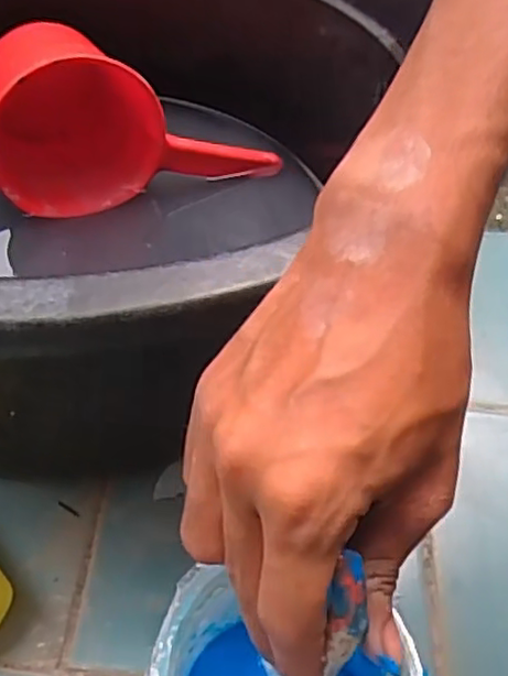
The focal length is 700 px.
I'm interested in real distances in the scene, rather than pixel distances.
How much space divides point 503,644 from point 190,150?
42.9 cm

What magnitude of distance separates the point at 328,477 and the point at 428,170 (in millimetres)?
95

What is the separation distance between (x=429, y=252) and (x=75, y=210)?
17.42 inches

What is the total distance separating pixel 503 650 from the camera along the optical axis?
0.411 metres

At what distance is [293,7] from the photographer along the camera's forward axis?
23.09 inches

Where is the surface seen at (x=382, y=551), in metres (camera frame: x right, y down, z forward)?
(0.039, 0.065, 0.220)

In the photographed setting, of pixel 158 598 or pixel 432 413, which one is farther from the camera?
pixel 158 598

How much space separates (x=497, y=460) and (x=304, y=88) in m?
0.360

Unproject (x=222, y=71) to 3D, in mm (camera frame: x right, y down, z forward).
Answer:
(-32, -272, 690)

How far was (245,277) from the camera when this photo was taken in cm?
26.2

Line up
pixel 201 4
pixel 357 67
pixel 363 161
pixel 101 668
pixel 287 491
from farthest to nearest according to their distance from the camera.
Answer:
pixel 201 4
pixel 357 67
pixel 101 668
pixel 363 161
pixel 287 491

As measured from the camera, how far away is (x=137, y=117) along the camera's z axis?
0.577 metres

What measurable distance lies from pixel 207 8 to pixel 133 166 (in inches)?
6.77

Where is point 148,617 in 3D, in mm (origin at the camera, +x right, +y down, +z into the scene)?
(-60, 155, 398)

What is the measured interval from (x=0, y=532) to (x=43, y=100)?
0.381 m

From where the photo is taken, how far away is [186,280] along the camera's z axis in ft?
0.844

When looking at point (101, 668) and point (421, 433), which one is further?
point (101, 668)

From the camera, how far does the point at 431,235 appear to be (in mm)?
203

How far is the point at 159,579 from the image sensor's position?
1.351 ft

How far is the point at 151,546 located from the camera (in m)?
0.424

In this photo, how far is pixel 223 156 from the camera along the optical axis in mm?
612

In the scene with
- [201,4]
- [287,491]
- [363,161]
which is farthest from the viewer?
[201,4]

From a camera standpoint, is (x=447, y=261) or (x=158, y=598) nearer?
(x=447, y=261)
